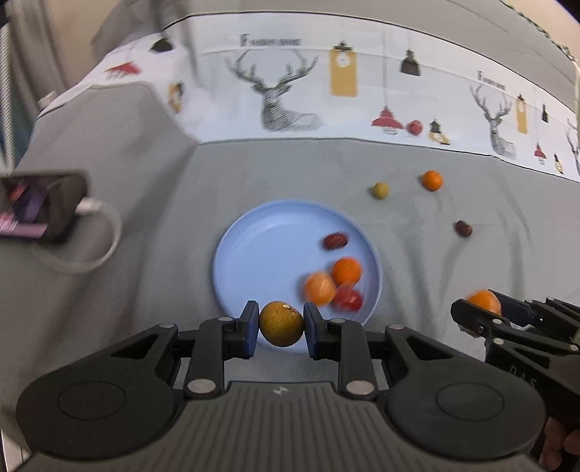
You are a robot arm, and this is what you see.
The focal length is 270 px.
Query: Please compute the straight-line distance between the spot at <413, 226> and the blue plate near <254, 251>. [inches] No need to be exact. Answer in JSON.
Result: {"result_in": 10}
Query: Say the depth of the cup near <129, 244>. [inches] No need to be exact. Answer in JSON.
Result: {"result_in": null}
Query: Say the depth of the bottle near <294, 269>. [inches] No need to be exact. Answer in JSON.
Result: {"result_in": null}
